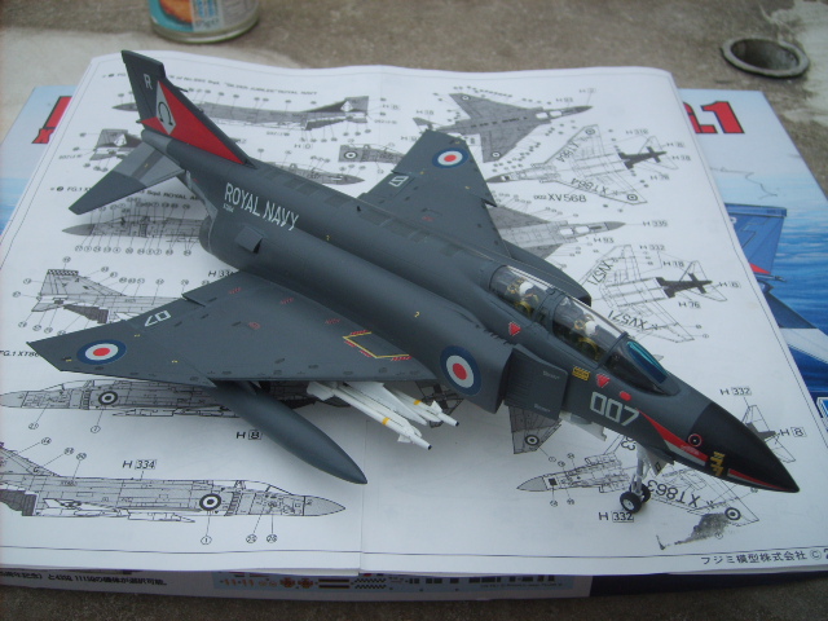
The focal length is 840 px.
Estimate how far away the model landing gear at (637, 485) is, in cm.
20.9
